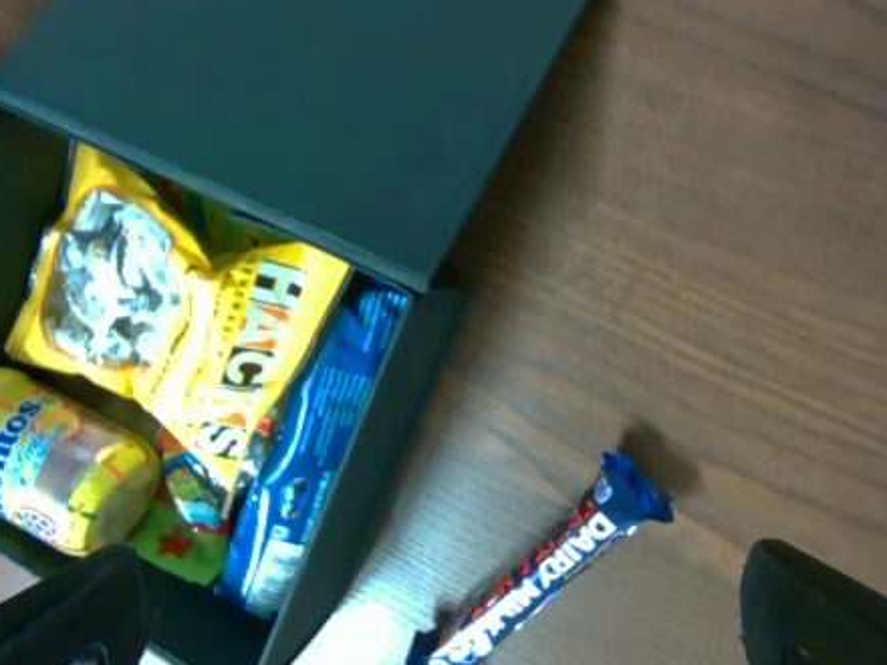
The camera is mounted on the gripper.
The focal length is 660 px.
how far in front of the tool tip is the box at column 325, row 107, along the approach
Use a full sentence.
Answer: Depth-wise, along the approach, the box lies in front of the fingers by 0.184 meters.
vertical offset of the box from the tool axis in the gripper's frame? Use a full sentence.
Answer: In the gripper's frame, the box's up/down displacement from the approach line is 0.054 meters up.
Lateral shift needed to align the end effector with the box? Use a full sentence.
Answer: I need to move sideways to line up with the box, and the move is 0.041 meters left.
